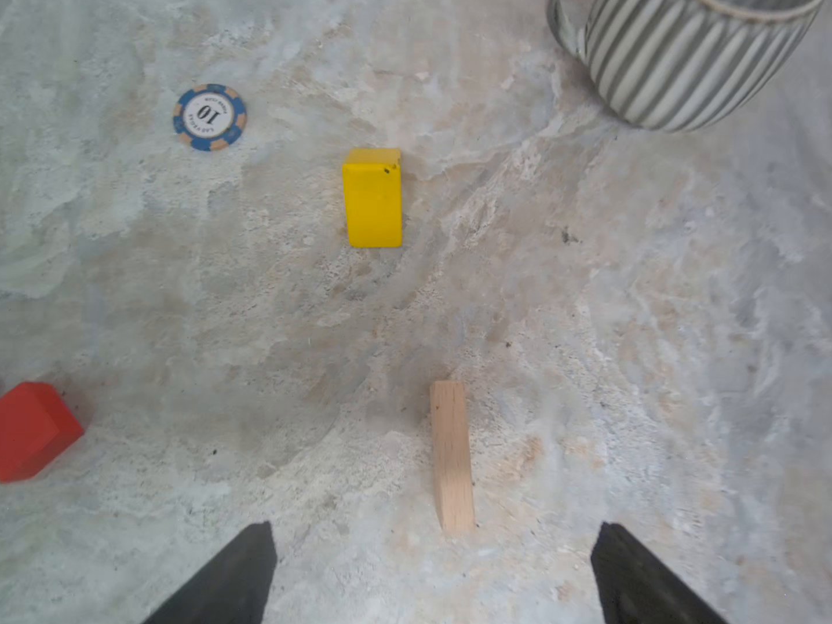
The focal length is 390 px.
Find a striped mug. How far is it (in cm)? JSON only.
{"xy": [700, 18], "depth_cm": 17.3}
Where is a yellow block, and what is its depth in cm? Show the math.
Pixel: (372, 168)
Endpoints: (345, 199), (401, 197)
Apparent size = sqrt((401 - 345)^2 + (199 - 197)^2) = 56 px
Actual size: about 2.9 cm
Distance from the camera = focal length * actual size / apparent size = 390 * 2.9 / 56 = 20.2 cm
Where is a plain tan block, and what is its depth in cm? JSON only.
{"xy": [449, 397], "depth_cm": 17.6}
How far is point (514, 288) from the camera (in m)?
0.220
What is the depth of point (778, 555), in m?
0.200
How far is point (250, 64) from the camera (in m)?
0.238
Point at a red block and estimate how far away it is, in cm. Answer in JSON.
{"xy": [24, 431], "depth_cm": 17.5}
